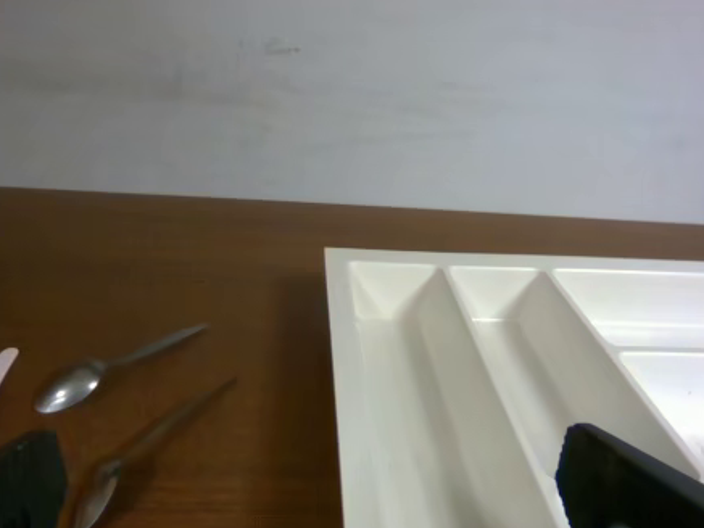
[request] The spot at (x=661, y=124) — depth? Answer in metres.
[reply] 0.599 m
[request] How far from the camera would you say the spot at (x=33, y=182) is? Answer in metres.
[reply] 0.584 m
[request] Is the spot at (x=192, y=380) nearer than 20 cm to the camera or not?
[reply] no
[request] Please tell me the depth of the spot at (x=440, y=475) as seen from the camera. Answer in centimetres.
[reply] 30.8 cm
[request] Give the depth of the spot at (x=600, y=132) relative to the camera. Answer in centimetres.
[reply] 59.8 cm
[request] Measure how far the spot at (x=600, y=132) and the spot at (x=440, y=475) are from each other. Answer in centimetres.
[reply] 45.4 cm
